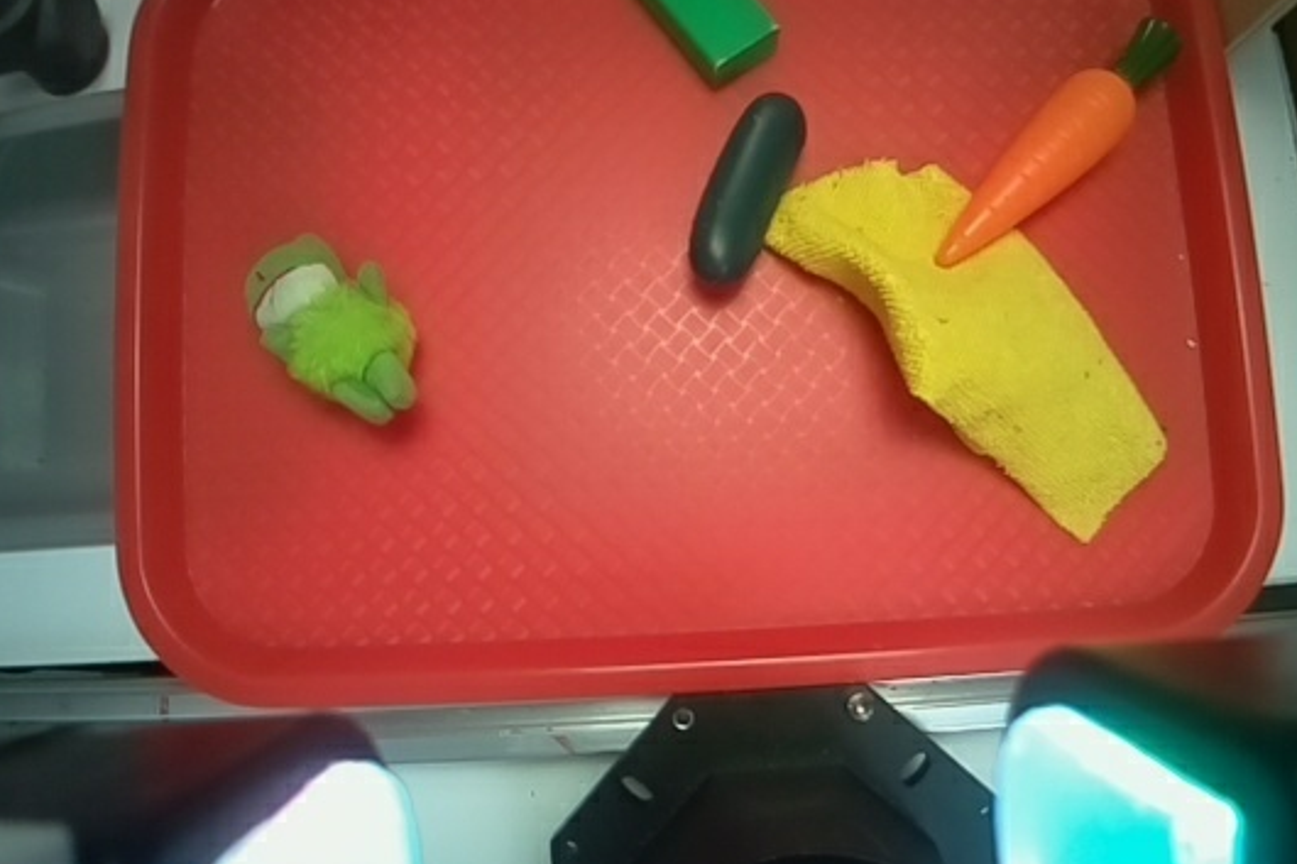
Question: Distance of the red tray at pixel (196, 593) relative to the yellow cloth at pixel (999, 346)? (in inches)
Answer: 11.6 in

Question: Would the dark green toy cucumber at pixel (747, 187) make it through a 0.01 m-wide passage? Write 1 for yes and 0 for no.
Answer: 0

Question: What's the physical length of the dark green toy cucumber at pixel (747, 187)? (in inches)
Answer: 2.9 in

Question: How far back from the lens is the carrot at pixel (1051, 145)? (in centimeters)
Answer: 27.8 cm

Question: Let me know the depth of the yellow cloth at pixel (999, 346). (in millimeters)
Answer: 260 mm

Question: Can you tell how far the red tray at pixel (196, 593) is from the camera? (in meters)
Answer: 0.286 m

